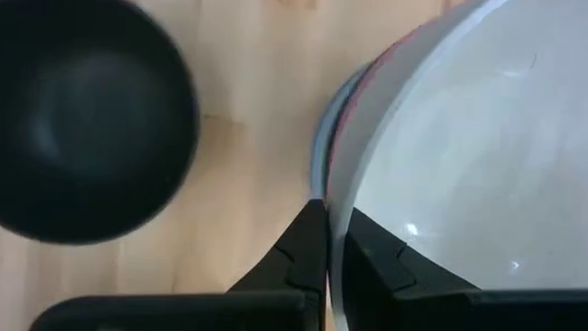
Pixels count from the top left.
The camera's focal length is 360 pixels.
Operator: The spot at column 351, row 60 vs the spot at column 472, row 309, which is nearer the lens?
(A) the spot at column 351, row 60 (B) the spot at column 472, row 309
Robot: B
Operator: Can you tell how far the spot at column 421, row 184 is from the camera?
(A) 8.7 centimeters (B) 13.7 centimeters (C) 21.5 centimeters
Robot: B
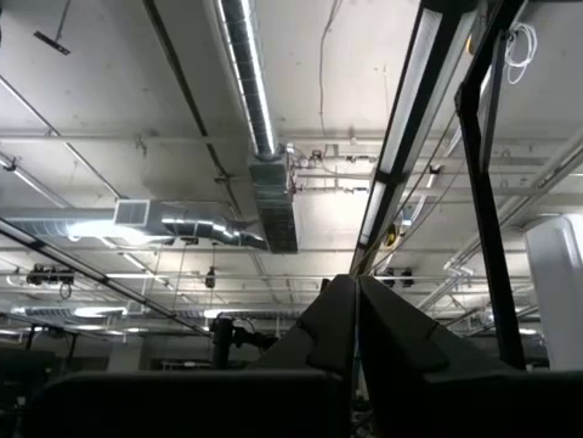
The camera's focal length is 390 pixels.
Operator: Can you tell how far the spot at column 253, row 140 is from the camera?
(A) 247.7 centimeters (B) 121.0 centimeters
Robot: A
